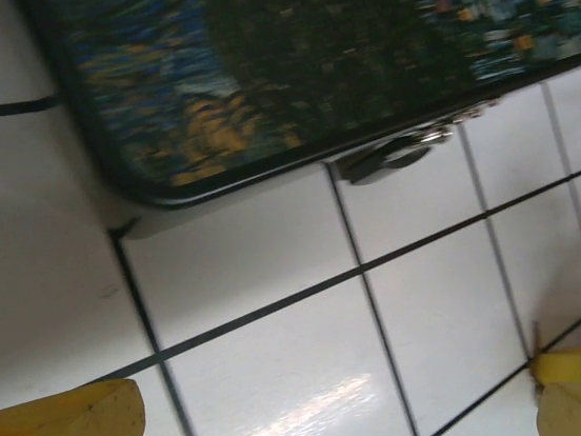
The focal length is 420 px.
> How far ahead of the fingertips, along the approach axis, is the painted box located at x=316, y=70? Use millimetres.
It's 45 millimetres.
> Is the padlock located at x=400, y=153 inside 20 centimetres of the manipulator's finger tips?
Yes
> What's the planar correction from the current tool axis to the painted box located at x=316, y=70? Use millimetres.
Move 6 millimetres left and 66 millimetres up.
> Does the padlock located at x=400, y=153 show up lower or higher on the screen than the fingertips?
The padlock located at x=400, y=153 is higher in the photo.
